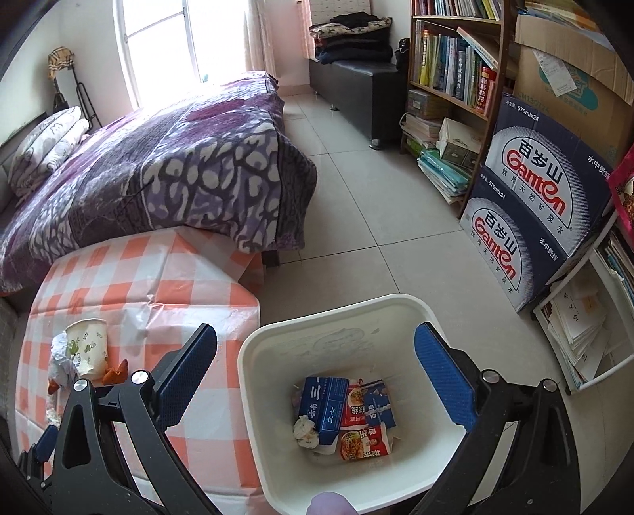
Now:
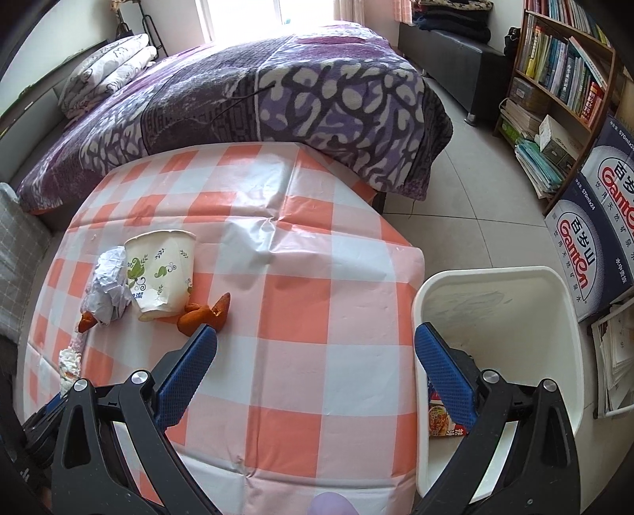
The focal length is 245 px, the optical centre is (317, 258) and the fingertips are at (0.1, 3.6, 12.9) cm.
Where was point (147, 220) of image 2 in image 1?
[79, 309]
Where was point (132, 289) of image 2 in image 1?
[73, 361]
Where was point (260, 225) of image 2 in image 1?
[142, 308]
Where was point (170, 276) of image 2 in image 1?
[93, 350]
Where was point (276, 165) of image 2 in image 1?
[157, 254]
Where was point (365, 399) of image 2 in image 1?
[209, 427]
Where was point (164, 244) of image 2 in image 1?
[87, 329]
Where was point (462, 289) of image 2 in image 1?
[303, 334]
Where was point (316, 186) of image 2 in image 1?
[182, 269]
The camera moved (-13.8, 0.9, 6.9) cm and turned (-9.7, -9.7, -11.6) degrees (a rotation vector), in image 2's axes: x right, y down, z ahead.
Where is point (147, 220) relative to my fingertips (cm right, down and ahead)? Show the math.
Match in image 1: (79, 309)
Lens distortion: too large to triangulate
Estimated depth ≈ 25.7 cm
Right of the camera ≈ -21.9 cm
Down from the camera ≈ -4.9 cm
Offset = (right, down, depth) − fingertips = (-21.9, -4.9, 25.7) − (0.1, 3.6, 12.9) = (-22.0, -8.5, 12.8) cm
Would the fingertips close on that exact spot? no
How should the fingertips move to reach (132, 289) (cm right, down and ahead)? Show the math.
Match in image 1: (73, 361)
Lens distortion: too large to triangulate
Estimated depth ≈ 17.4 cm
Right of the camera ≈ -16.8 cm
Down from the camera ≈ 2.8 cm
Offset = (right, down, depth) − fingertips = (-16.8, 2.8, 17.4) − (0.1, 3.6, 12.9) = (-16.9, -0.8, 4.5) cm
Would the fingertips close on that exact spot? no
